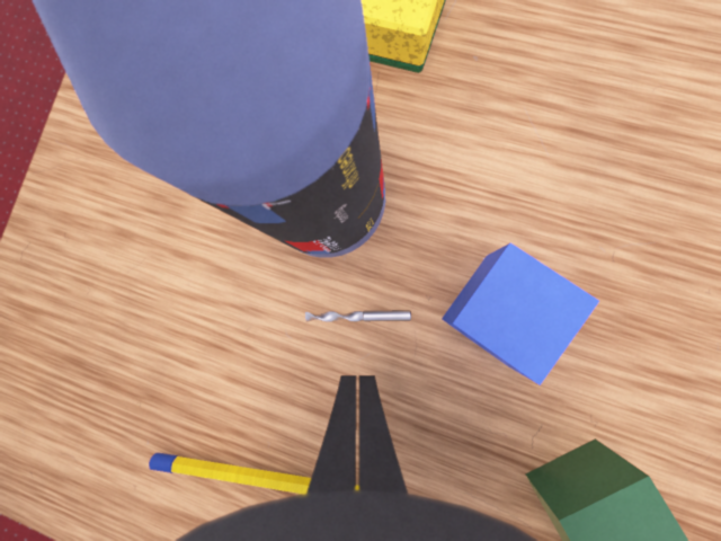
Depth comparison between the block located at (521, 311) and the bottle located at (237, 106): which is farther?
The block is further away.
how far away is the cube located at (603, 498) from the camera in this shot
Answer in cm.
Roughly 14.6 centimeters from the viewpoint.
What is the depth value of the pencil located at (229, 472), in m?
I'd say 0.195 meters.
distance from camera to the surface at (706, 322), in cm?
Depth: 18.4 centimeters.
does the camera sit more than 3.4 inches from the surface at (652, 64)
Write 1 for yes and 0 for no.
1
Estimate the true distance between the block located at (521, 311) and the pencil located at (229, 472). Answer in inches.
6.8 inches
